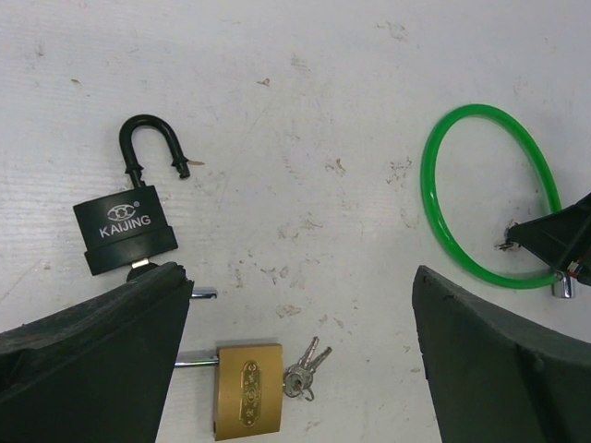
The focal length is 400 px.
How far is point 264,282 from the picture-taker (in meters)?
0.328

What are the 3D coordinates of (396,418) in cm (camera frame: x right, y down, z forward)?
(9.5, 18.5, 36.7)

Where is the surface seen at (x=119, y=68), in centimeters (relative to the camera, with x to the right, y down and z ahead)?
(-12.8, -11.2, 29.7)

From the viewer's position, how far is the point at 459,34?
432 mm

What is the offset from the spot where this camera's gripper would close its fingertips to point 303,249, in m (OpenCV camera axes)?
(0.006, 0.005, 0.193)

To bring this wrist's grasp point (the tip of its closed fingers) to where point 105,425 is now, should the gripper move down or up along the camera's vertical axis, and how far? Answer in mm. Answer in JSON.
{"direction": "down", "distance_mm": 28}

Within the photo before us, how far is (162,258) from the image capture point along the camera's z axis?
0.299 m

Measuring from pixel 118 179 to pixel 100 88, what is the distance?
6.7cm

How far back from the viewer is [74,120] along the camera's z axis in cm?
28.3

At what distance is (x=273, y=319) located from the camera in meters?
0.328

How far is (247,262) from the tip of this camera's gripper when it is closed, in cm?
17.9

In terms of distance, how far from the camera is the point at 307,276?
342mm

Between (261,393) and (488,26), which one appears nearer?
(261,393)

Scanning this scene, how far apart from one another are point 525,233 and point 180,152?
13.85 inches

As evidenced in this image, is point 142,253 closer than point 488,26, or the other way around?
point 142,253

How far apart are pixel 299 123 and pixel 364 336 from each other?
7.84 inches

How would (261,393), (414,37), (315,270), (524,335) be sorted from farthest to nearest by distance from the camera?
(414,37) → (315,270) → (261,393) → (524,335)

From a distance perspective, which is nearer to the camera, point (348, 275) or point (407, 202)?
point (348, 275)

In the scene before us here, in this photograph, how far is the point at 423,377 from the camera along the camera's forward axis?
38.2 centimetres

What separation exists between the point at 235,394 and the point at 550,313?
38.5cm

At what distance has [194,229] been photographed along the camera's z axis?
30.9 centimetres

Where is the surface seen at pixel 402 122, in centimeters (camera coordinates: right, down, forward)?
(10.6, -9.8, 39.3)

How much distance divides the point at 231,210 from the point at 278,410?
0.160m

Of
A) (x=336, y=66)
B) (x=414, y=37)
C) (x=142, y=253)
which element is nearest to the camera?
(x=142, y=253)

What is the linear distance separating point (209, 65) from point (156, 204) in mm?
125

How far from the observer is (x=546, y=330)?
0.269 ft

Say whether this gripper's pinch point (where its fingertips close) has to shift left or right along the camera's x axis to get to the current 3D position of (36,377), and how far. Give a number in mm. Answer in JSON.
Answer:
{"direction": "left", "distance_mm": 46}
